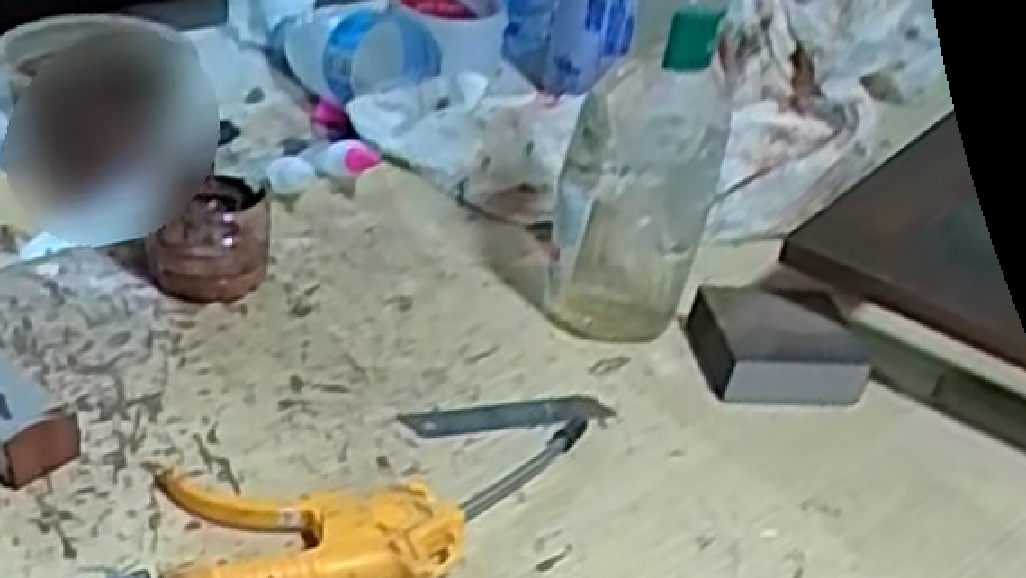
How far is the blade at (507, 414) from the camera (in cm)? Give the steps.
Endpoints: (406, 426), (606, 405)
Real span ≈ 9.4 cm
Span in the image = sqrt((606 - 406)^2 + (426 - 405)^2) = 201 px
Focal length ≈ 1300 px
Distance = focal length * real span / span in the image = 1300 * 9.4 / 201 = 60.8 cm
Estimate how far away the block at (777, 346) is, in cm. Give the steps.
Endpoints: (689, 346), (869, 351)
Real span ≈ 8.8 cm
Span in the image = sqrt((869 - 689)^2 + (351 - 346)^2) = 180 px
Distance = focal length * real span / span in the image = 1300 * 8.8 / 180 = 63.6 cm
